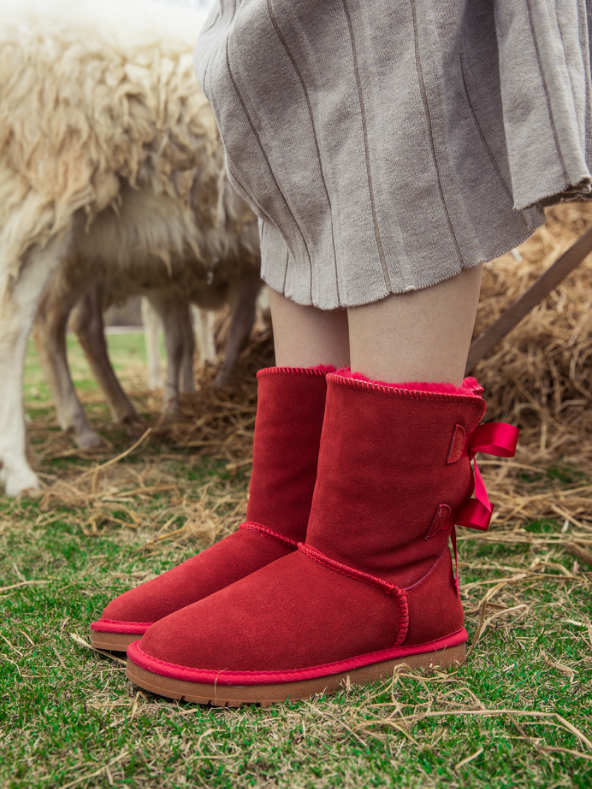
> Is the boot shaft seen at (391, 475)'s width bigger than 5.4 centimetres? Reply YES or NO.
YES.
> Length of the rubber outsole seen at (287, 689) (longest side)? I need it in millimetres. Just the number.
262
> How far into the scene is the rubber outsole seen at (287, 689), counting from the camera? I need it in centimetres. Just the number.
71.7
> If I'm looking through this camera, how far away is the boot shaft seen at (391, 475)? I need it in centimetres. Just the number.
74.1
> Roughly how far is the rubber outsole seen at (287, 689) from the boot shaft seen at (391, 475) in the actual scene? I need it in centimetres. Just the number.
19.1
